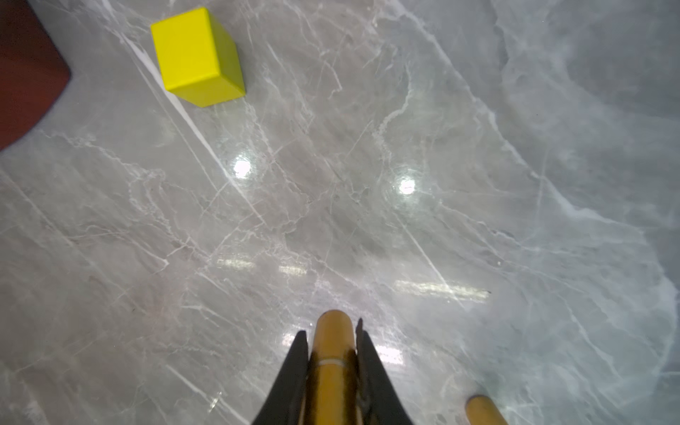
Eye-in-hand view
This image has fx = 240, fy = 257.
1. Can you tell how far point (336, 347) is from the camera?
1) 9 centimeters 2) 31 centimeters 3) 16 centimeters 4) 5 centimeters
1) 9 centimeters
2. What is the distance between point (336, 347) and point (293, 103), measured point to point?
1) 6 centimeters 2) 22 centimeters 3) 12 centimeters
3) 12 centimeters
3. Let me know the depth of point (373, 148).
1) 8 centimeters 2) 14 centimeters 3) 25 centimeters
2) 14 centimeters
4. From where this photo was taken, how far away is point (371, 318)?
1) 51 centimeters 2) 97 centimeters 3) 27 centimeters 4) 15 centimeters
4) 15 centimeters
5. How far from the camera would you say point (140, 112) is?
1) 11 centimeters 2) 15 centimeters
2) 15 centimeters
